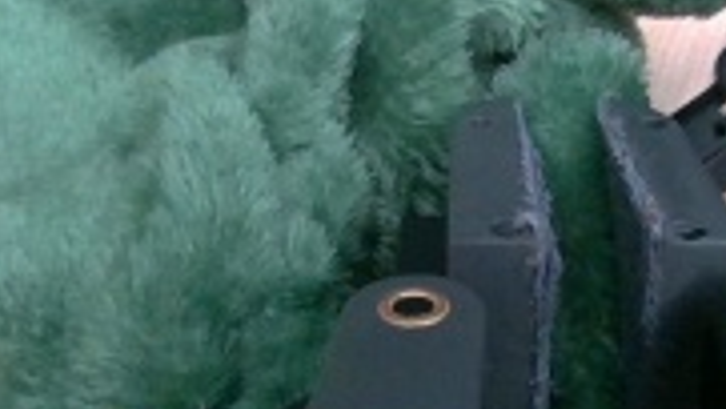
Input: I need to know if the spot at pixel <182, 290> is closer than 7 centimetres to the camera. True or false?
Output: False.
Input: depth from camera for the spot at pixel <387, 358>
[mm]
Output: About 67 millimetres.
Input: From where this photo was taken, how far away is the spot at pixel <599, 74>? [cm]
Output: About 11.4 centimetres.
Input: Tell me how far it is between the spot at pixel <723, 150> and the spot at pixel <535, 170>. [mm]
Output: About 75 millimetres.
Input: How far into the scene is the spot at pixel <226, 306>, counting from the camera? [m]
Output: About 0.094 metres.
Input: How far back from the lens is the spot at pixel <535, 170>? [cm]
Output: About 9.4 centimetres.
